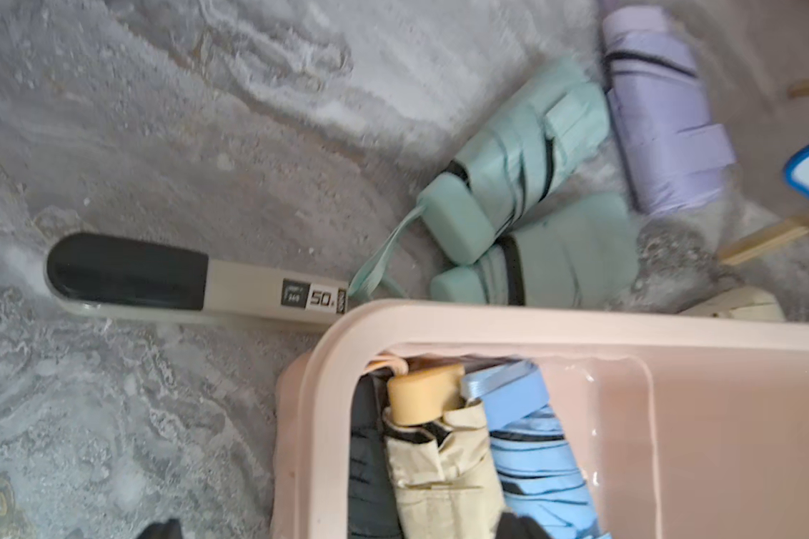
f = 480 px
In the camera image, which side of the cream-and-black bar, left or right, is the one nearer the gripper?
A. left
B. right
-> B. right
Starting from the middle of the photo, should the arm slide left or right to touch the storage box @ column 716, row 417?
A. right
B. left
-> A. right
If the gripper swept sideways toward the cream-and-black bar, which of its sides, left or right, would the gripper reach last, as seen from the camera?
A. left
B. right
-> A. left
